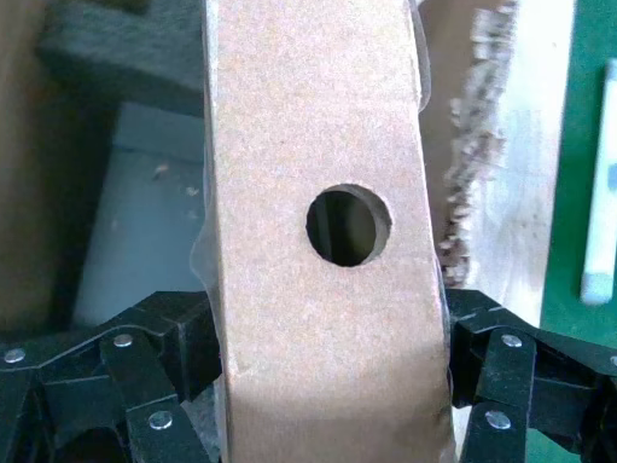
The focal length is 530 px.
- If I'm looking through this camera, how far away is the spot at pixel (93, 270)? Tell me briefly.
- Estimated at 484 mm.
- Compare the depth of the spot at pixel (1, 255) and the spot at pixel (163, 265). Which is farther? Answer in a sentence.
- The spot at pixel (163, 265) is the farther one.
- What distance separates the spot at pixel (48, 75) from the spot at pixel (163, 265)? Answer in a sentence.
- It comes to 190 mm.
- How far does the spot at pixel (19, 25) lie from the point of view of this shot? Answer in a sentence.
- That's 382 mm.
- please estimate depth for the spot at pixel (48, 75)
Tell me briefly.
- Somewhere near 435 mm.
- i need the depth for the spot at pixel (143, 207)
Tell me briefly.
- Somewhere near 493 mm.
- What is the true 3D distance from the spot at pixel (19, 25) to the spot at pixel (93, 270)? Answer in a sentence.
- That's roughly 213 mm.
